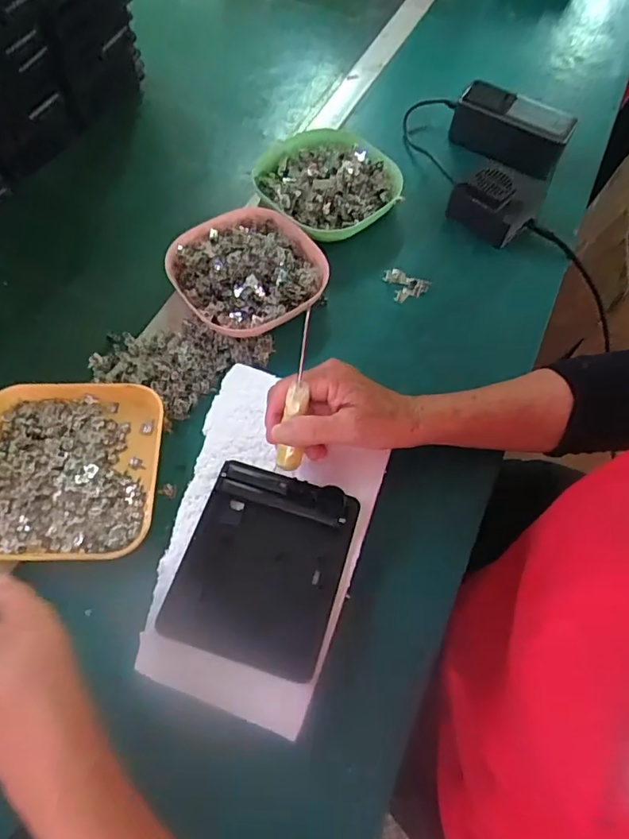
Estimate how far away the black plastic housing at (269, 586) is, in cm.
38.5
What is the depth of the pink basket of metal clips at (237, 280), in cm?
51.6
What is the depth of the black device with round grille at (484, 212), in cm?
58.1
